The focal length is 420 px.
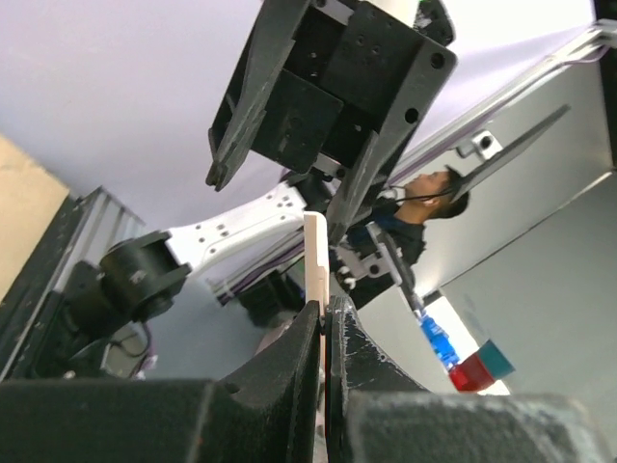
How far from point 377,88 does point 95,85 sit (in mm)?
589

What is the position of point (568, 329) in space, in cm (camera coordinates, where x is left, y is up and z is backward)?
(-175.4, -66.2, -260.1)

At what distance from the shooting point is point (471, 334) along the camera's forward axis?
291.8 centimetres

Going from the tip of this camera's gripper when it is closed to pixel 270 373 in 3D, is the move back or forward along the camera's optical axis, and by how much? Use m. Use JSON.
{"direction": "back", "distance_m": 0.067}

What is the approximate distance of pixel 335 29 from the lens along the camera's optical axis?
216mm

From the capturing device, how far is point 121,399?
34mm

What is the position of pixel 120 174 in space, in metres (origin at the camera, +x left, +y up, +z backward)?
(0.322, 0.099, -0.751)

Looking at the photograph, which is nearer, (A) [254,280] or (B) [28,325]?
(B) [28,325]

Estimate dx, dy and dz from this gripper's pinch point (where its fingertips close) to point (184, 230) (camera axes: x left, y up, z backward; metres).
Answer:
(0.156, 0.027, -0.371)

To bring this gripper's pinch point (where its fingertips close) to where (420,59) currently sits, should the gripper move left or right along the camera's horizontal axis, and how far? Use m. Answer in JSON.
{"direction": "right", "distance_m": 0.049}

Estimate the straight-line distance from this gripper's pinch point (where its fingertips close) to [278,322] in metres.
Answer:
0.861

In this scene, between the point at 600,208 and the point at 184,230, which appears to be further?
the point at 600,208

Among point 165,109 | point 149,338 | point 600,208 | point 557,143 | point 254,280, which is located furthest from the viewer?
point 600,208

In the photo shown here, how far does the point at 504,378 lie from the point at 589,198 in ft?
5.297

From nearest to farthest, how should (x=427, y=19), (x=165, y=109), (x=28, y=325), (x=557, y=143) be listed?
(x=427, y=19)
(x=28, y=325)
(x=165, y=109)
(x=557, y=143)

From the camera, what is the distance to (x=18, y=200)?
0.583 m

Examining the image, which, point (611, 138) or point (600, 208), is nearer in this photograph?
point (611, 138)

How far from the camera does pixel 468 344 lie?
2.876 metres

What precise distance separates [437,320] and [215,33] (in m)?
2.859

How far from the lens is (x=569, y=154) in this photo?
9.237 feet

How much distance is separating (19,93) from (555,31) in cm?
89.1

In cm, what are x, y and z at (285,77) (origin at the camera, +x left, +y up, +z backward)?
(1.2, 8.3, -22.8)

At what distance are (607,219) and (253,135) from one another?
3.536 m

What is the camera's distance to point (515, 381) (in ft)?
8.505

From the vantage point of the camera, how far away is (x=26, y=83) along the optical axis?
2.137 ft

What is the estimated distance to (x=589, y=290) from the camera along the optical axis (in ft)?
8.766

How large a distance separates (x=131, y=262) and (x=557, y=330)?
2948 millimetres
